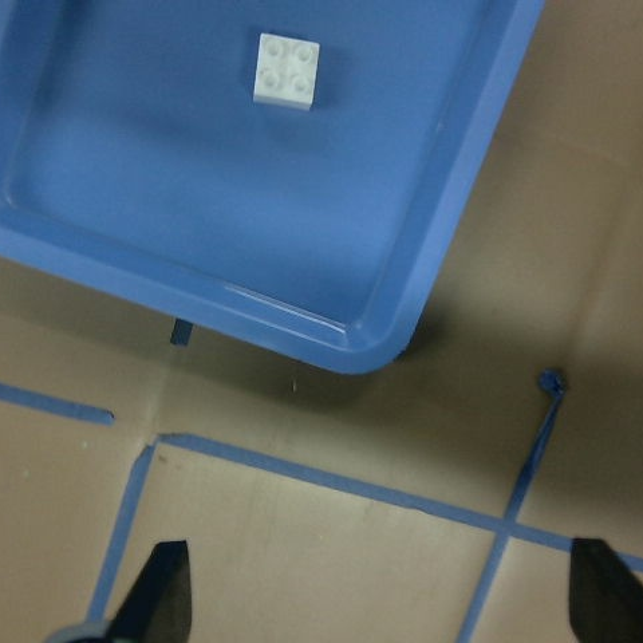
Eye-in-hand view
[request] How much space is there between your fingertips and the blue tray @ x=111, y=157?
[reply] Approximately 28.9 cm
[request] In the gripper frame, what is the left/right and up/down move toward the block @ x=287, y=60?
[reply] 3.9 cm left, 18.4 cm up
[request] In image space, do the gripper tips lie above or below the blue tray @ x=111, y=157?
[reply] Below
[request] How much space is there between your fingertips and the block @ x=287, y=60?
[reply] Approximately 27.7 cm
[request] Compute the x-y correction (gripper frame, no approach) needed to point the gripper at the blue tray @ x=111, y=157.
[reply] 14.2 cm left, 13.2 cm up
